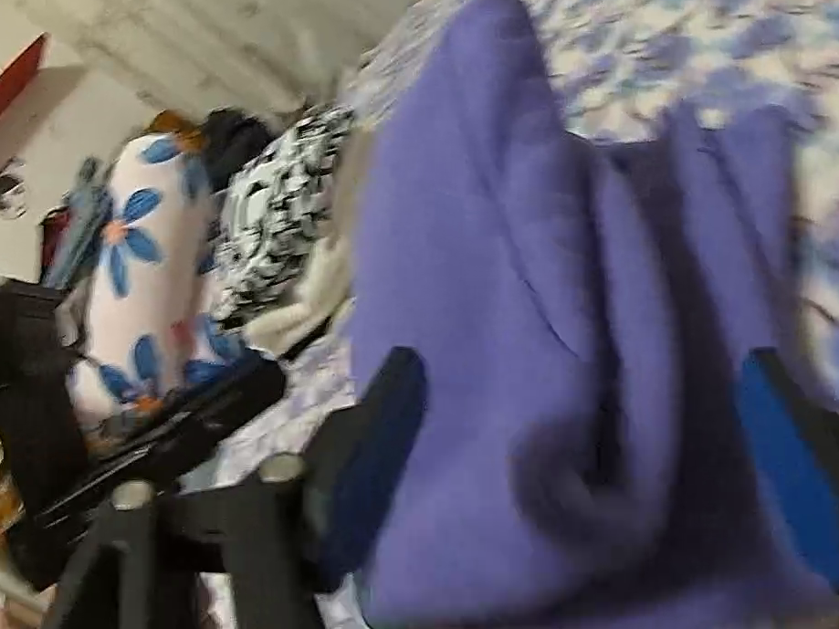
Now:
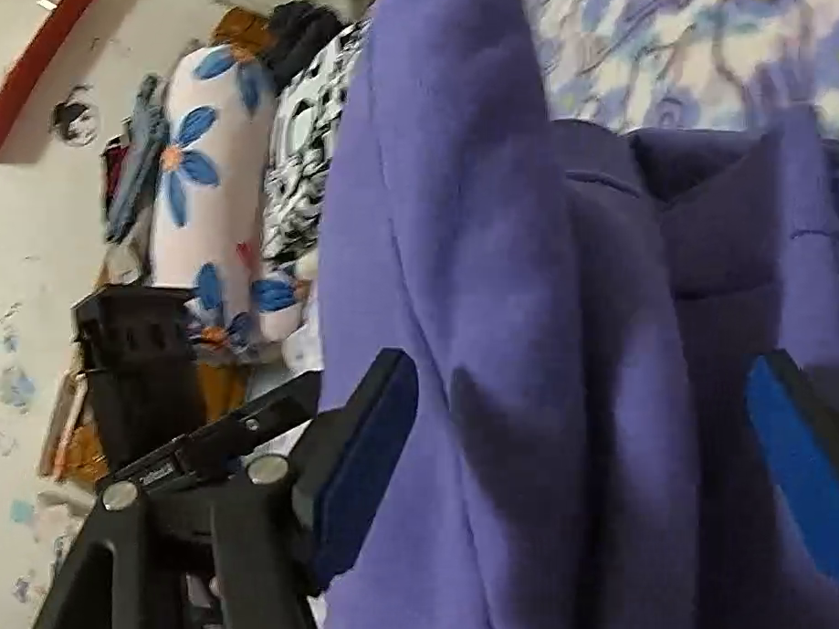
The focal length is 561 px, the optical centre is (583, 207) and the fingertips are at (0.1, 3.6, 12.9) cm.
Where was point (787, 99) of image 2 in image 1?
[678, 115]
